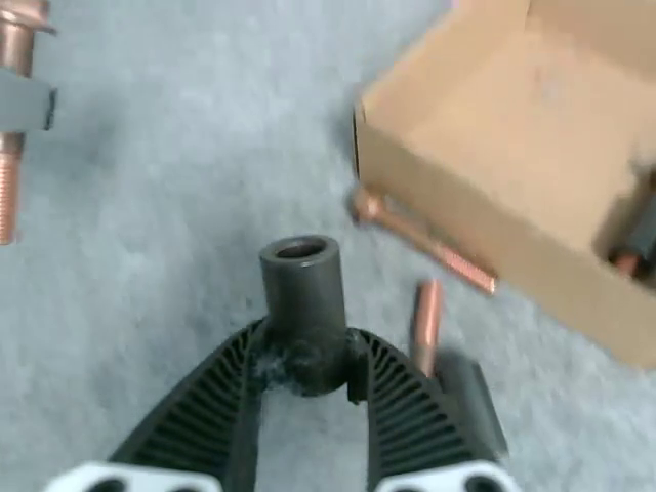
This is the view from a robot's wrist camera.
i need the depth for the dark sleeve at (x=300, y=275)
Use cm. 10.1
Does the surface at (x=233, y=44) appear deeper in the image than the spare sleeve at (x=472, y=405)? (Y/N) Y
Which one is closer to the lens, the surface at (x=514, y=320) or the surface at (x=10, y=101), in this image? surface at (x=10, y=101)
